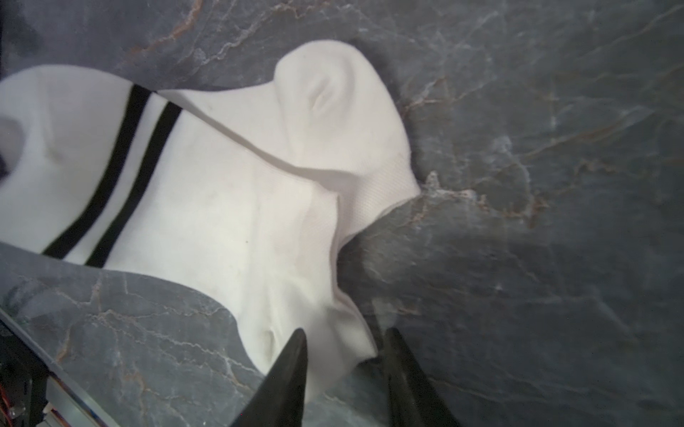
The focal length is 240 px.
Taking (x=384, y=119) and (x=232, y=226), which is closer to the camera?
(x=384, y=119)

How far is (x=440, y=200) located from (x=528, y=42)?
5.5 cm

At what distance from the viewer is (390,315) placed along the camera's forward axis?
9.7cm

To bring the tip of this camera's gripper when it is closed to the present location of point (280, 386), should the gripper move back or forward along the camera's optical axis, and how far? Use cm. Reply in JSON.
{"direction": "back", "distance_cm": 2.9}

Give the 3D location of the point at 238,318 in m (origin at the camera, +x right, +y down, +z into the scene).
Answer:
(-0.054, 0.053, 0.123)

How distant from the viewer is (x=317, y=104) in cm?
9.6

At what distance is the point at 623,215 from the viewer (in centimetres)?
7.1

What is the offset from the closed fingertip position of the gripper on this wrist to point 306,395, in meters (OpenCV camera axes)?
(-0.017, 0.028, 0.013)

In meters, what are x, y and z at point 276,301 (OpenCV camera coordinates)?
(-0.029, 0.039, 0.106)

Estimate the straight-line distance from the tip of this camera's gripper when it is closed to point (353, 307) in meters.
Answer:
0.013

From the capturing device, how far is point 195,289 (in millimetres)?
140

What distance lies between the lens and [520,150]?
0.080m

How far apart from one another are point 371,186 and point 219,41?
4.63 inches

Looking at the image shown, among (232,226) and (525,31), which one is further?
(232,226)

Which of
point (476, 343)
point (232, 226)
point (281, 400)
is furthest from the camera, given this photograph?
point (232, 226)

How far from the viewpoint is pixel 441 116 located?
8.9 centimetres

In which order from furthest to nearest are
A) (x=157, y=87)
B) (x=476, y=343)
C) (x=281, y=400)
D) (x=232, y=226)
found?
(x=157, y=87) → (x=232, y=226) → (x=476, y=343) → (x=281, y=400)

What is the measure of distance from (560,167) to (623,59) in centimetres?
3.2

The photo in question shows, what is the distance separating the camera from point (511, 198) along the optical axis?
0.267 feet

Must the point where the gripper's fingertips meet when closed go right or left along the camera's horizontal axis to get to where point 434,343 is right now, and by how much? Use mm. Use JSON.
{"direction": "right", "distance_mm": 34}

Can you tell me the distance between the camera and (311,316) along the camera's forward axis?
0.097 meters

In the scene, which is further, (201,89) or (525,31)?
(201,89)

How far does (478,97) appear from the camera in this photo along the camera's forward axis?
85 mm

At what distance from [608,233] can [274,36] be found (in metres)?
0.149

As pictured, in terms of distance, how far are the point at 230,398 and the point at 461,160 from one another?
6.28 inches

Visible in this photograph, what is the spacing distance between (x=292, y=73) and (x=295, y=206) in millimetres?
50

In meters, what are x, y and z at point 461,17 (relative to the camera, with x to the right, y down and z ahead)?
(0.043, -0.064, 0.086)
